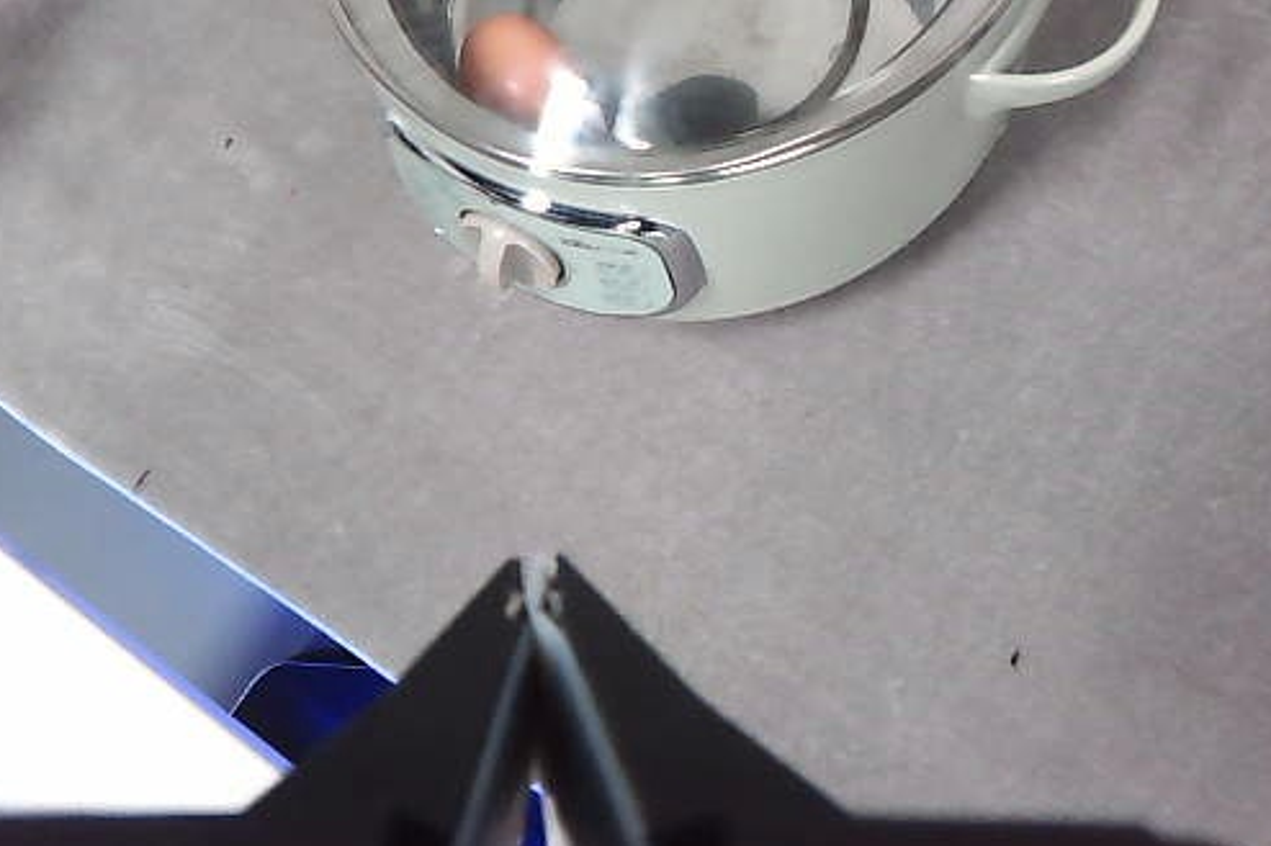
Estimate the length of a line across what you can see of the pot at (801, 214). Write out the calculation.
Actual size ≈ 24.2 cm
Edges: (343, 37), (1146, 37)
Size in the image = 1146 − 343 = 803 px
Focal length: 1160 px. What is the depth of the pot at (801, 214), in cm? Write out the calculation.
Distance from the camera = focal length × actual size / size in the image = 1160 × 24.2 / 803 = 35.0 cm
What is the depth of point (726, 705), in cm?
42.0
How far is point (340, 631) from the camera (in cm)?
45.4
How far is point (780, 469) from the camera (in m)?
0.44
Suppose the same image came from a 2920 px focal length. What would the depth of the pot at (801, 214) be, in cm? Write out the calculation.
Distance from the camera = focal length × actual size / size in the image = 2920 × 24.2 / 803 = 88.0 cm
